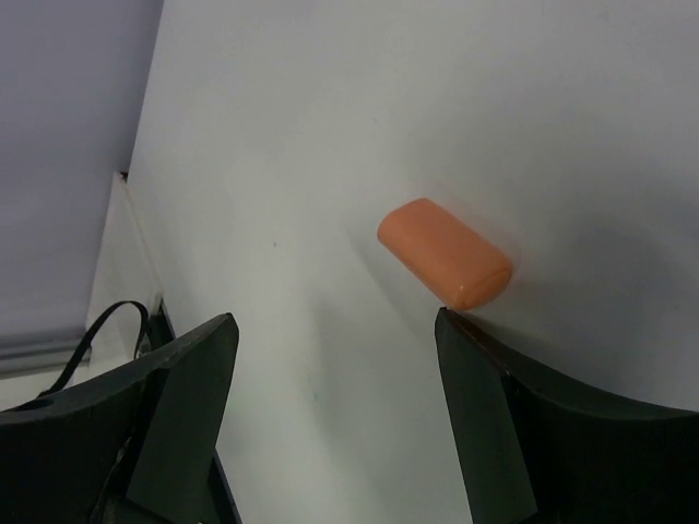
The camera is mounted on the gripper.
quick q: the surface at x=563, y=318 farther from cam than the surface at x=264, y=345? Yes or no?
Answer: no
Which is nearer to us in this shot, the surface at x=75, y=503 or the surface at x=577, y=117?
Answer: surface at x=75, y=503
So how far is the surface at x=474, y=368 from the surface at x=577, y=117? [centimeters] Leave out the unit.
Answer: 7.2
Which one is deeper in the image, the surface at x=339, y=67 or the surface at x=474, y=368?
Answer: surface at x=339, y=67
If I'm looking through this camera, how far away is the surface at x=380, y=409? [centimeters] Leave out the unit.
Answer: 17.7
